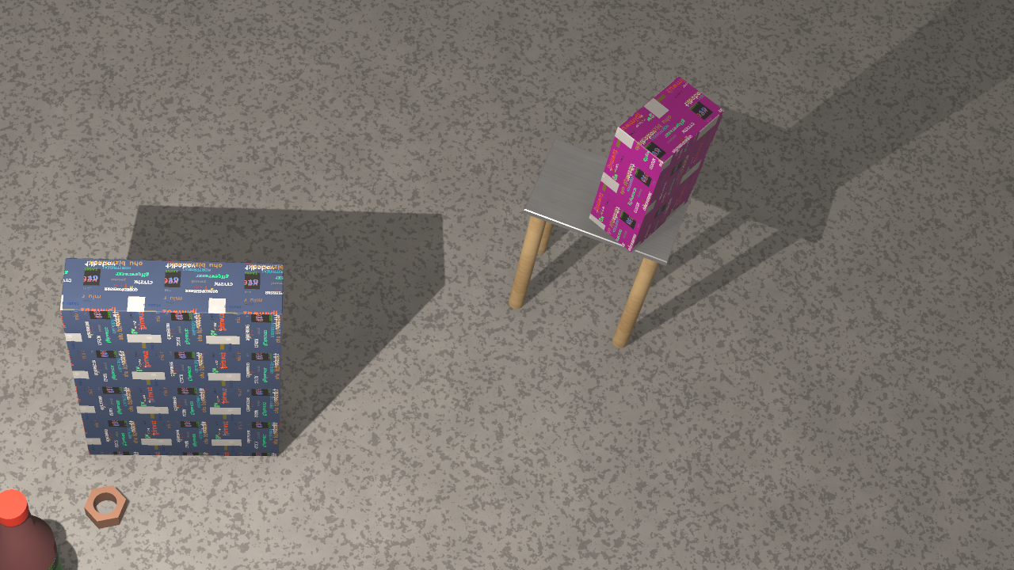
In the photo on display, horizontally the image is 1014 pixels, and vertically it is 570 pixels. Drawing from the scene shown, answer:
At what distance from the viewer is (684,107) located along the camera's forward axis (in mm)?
1642

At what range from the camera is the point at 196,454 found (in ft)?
5.77

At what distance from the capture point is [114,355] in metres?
1.56

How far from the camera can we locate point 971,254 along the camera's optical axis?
206.1 cm

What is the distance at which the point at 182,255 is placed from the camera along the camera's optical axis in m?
1.90

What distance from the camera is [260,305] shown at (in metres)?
1.51

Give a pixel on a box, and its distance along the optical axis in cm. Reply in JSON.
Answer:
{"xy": [175, 355], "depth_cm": 156.8}

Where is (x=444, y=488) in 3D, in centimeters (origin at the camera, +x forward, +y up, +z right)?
(178.3, -23.0, -7.0)

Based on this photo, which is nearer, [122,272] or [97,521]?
[122,272]

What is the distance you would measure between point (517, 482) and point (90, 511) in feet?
1.55

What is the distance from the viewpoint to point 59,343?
181.4 cm

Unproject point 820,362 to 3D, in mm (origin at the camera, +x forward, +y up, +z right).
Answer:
(1940, -96, 386)

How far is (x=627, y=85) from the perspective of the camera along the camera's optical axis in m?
2.13

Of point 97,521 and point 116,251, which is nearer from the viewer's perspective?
point 97,521

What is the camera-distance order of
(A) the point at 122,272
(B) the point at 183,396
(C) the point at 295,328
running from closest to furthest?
(A) the point at 122,272 → (B) the point at 183,396 → (C) the point at 295,328

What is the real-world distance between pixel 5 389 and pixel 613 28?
0.95 metres

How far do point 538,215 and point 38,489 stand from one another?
62.3 cm

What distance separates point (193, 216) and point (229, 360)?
0.40 m
